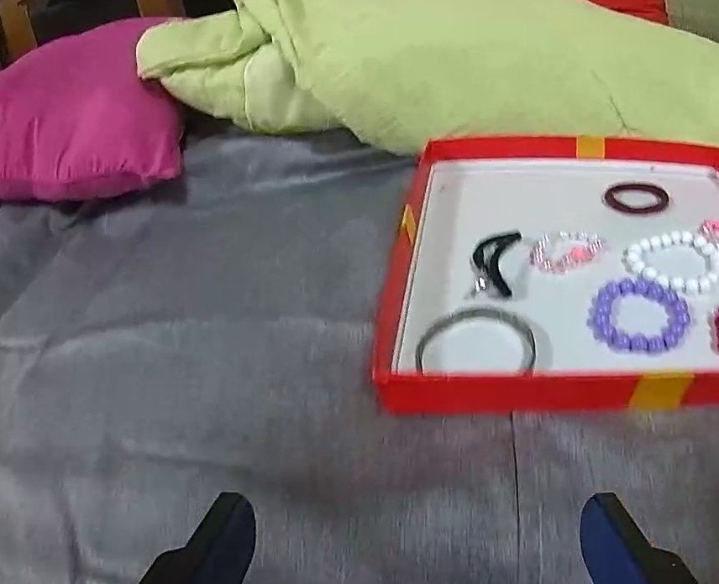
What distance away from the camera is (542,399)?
0.223 meters

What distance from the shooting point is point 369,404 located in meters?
0.255

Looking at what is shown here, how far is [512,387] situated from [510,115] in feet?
0.921

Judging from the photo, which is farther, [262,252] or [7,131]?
[7,131]

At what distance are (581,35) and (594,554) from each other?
1.408 feet

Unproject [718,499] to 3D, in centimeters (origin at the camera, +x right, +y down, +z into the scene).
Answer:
(15.2, 8.4, 16.7)

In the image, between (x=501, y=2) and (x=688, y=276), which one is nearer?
(x=688, y=276)

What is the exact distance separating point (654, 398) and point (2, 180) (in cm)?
63.2

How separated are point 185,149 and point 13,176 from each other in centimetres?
20.7

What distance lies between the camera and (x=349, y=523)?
203mm

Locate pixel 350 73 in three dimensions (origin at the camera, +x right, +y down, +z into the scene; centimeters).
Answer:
(-1.1, -19.0, 42.0)

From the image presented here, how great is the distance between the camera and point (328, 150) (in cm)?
51.3

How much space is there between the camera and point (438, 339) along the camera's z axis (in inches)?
10.97

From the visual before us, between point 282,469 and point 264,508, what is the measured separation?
22 mm

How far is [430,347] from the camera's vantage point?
10.80 inches

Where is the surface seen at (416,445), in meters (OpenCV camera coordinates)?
(0.026, 0.071, 0.229)

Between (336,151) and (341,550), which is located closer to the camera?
(341,550)

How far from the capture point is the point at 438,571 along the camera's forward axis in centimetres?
17.8

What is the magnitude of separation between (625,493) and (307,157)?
1.436 ft

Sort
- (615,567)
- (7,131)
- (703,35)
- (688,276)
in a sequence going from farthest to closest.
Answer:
1. (703,35)
2. (7,131)
3. (688,276)
4. (615,567)

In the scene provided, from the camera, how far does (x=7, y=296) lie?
0.464 metres

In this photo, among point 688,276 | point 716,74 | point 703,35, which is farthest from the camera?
point 703,35

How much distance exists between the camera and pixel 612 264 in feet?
0.974
